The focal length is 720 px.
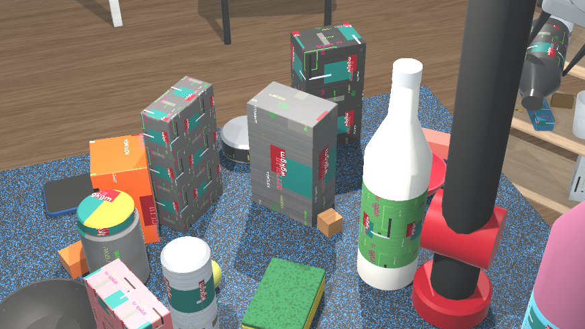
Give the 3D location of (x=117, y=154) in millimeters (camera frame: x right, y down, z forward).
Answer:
(-220, -13, 905)

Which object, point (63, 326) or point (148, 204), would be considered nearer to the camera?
point (63, 326)

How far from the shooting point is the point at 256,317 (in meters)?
0.82

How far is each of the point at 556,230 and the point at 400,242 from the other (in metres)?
0.24

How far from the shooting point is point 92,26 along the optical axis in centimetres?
284.2

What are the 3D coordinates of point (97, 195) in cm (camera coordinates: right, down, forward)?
(-23.1, 3.7, 85.7)

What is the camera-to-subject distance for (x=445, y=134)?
3.612 ft

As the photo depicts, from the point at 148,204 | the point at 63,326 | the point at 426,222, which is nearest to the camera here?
the point at 426,222

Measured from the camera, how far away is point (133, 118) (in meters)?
2.36

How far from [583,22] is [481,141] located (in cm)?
38.0

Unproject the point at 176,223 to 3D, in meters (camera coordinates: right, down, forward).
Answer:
(-0.157, 0.080, 0.972)

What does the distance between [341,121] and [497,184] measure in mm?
398

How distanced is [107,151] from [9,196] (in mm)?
225

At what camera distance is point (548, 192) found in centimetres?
204.9

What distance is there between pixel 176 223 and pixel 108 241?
0.506 feet

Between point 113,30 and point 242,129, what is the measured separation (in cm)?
188.8

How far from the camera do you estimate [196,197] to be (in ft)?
3.20

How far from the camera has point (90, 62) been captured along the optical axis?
2.63 meters

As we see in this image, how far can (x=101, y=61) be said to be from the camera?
8.647ft

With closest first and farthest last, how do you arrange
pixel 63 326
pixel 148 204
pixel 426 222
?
pixel 426 222 < pixel 63 326 < pixel 148 204

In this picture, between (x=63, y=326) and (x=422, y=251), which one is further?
(x=422, y=251)

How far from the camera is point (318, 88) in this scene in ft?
3.42
